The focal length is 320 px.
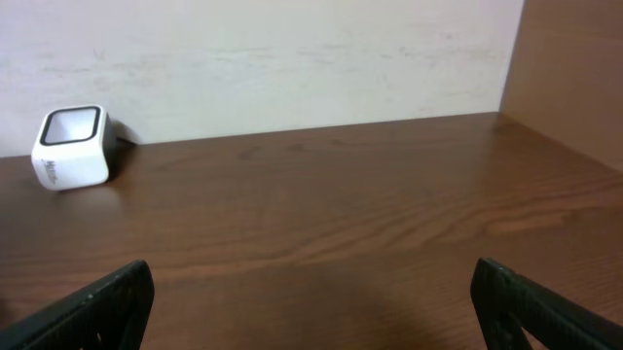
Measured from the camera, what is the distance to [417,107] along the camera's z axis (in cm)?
63.6

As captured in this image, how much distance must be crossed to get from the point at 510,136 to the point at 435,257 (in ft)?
1.22

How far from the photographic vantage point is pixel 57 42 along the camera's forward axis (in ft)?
1.55

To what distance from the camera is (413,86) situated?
61.2 cm

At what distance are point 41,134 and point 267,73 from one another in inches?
13.53

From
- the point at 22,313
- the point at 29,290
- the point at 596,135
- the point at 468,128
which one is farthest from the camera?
the point at 468,128

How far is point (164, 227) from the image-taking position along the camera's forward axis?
0.37 metres

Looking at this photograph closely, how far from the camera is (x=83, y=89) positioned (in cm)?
51.0

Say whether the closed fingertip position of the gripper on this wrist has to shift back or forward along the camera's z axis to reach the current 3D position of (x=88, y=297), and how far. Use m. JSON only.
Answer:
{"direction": "back", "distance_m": 0.026}

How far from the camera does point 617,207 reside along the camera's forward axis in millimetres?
377

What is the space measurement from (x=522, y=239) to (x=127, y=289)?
0.38 metres

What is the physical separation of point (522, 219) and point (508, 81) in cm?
39.5

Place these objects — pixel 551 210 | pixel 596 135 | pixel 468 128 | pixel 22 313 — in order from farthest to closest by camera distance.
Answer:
pixel 468 128
pixel 596 135
pixel 551 210
pixel 22 313

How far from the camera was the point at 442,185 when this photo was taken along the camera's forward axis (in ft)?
1.41

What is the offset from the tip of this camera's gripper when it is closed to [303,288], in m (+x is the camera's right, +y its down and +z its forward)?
(-0.005, 0.071, 0.196)

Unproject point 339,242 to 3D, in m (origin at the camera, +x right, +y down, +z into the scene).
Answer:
(0.033, 0.075, 0.342)

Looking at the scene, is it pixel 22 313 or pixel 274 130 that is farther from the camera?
pixel 274 130

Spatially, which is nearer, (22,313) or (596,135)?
(22,313)

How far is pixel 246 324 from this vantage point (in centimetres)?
26.0

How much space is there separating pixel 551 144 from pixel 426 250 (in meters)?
0.38

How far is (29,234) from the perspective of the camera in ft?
1.22

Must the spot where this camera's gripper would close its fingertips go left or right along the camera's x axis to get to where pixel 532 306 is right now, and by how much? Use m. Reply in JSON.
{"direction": "right", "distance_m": 0.052}

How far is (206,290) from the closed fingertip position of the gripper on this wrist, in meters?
0.23

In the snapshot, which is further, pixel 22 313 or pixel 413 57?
pixel 413 57

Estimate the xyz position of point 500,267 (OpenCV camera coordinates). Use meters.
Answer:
(0.052, 0.026, 0.085)

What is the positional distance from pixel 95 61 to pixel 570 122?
775 mm

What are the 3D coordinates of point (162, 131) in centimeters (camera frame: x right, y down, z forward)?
(-26.3, -7.5, 56.6)
